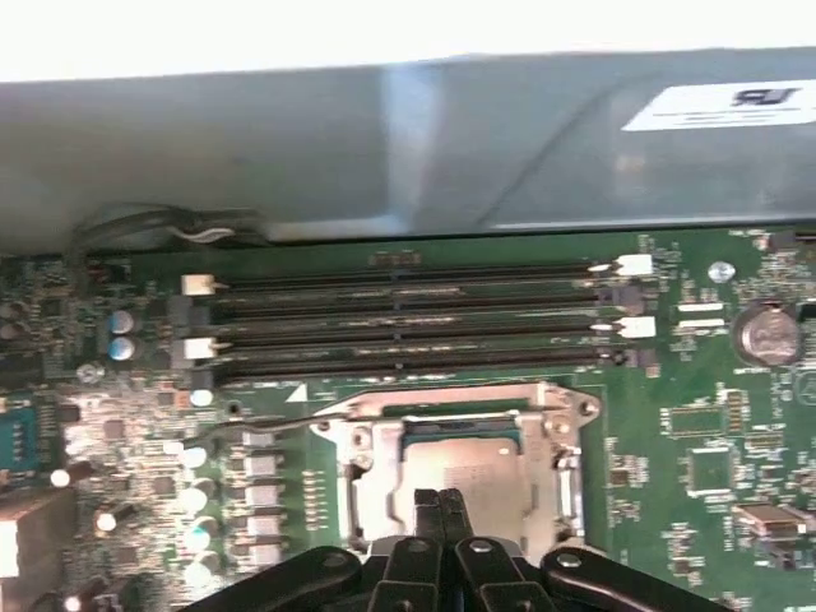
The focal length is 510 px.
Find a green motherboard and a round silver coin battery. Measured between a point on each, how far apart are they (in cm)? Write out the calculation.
Green motherboard: at (689, 422), depth ≈ 18.3 cm
Round silver coin battery: at (768, 334), depth ≈ 17.7 cm
Gap across the image ≈ 4.1 cm
Depth gap = 18.3 - 17.7 = 0.6 cm
Total distance = sqrt(gap across the image^2 + depth gap^2) = sqrt(4.1^2 + 0.6^2) = 4.1 cm
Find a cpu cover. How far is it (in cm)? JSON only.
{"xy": [367, 487], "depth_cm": 17.3}
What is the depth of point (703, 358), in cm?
18.3
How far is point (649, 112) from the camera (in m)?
0.07
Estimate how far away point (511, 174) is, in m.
0.11
